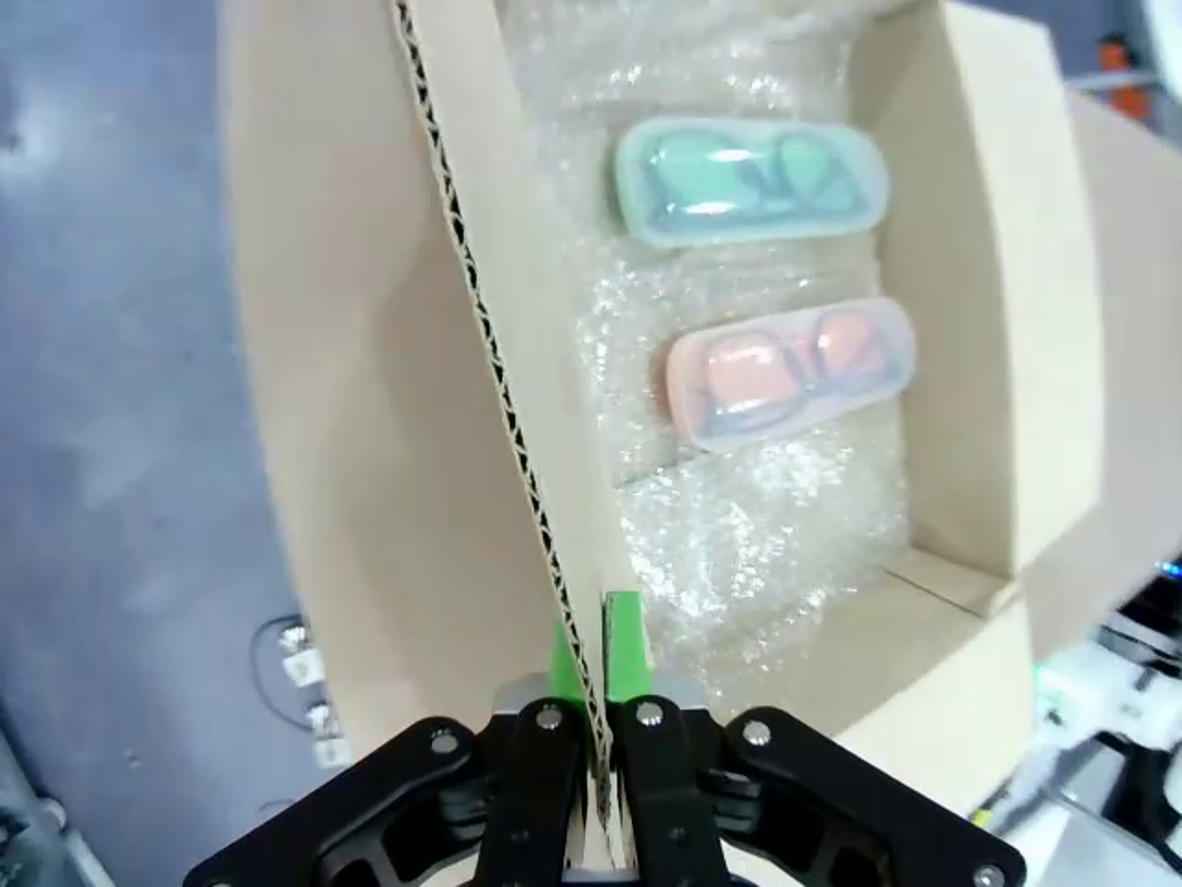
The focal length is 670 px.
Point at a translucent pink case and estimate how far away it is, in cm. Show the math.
Location: (778, 374)
Edges: (778, 315), (806, 426)
Apparent size = sqrt((806 - 778)^2 + (426 - 315)^2) = 114 px
Real size: about 6.2 cm
Distance = focal length * real size / apparent size = 670 * 6.2 / 114 = 36.4 cm
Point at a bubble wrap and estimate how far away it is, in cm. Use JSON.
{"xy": [748, 536], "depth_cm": 36.6}
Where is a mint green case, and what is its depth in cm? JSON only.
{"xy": [699, 180], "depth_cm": 30.7}
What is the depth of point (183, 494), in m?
1.034
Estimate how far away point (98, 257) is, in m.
0.889
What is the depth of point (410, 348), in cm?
30.1
